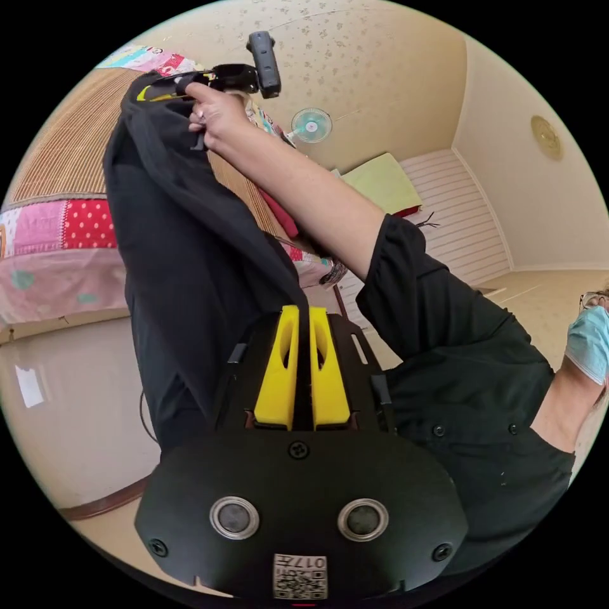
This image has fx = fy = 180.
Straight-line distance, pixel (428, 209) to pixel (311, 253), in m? Roughly 2.81 m.
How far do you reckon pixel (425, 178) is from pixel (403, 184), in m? Roughly 0.67 m.
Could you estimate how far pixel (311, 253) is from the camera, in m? Roughly 1.03 m.
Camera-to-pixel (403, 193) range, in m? Roughly 2.21 m.
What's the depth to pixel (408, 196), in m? Roughly 2.19 m.
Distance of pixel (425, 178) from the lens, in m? Roughly 2.23 m.
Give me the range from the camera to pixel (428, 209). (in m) Roughly 2.35 m.
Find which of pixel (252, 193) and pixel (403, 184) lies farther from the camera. Pixel (403, 184).
